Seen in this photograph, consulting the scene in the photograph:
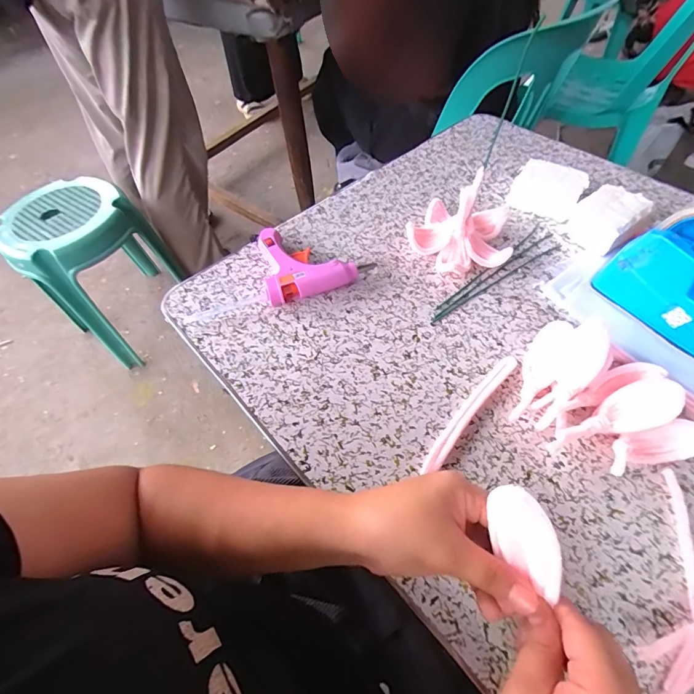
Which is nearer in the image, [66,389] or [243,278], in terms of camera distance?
[243,278]

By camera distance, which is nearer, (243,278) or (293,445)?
(293,445)

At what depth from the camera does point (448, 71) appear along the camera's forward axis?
0.77 metres

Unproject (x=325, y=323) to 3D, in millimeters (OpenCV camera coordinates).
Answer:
(-22, -25, 407)

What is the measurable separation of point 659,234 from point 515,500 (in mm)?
302

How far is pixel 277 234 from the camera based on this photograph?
1.538 feet

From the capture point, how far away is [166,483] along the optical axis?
0.28 metres

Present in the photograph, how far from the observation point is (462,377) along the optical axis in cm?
36.7

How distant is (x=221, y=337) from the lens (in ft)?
1.32

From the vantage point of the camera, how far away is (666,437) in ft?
1.02

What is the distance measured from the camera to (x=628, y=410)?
31.9cm

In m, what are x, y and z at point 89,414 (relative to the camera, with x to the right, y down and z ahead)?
(-0.735, 0.192, 1.102)

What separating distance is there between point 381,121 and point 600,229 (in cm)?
63.3

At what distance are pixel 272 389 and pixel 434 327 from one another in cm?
17.5

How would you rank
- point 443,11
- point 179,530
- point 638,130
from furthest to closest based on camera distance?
point 638,130 > point 443,11 > point 179,530

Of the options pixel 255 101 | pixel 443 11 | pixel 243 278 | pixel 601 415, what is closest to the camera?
pixel 601 415

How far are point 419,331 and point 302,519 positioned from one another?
0.23 m

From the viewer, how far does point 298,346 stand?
393 millimetres

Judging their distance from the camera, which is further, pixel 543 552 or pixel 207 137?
pixel 207 137

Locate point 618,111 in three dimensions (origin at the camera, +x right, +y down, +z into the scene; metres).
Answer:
(0.736, -0.641, 1.049)

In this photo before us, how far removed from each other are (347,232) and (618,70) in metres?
1.34

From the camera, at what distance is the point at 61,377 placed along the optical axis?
1.21 m

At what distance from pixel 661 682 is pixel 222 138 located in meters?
1.99
